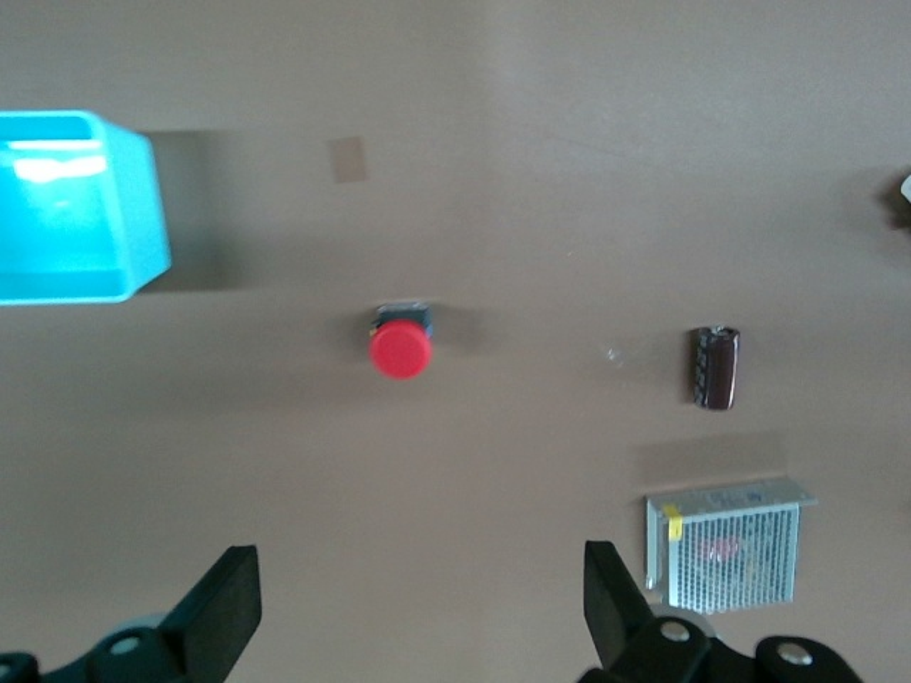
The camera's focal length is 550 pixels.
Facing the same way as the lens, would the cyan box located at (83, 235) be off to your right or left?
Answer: left
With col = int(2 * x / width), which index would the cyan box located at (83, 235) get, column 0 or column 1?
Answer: column 0
